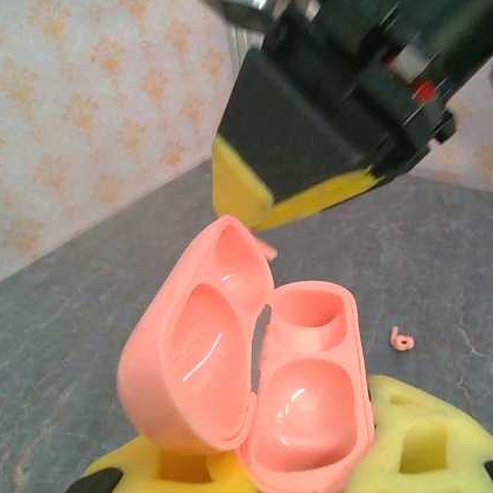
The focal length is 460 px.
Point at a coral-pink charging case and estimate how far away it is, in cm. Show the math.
Location: (300, 434)
Endpoints: (151, 303), (370, 442)
Apparent size = sqrt((370 - 151)^2 + (442 - 303)^2) = 259 px
Physical size ≈ 3.9 cm
Distance = focal length * physical size / apparent size = 460 * 3.9 / 259 = 6.9 cm
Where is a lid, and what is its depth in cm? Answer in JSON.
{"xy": [185, 395], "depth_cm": 5.8}
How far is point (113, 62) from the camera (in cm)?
67.8
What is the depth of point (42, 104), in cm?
60.5
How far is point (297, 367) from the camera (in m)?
0.084
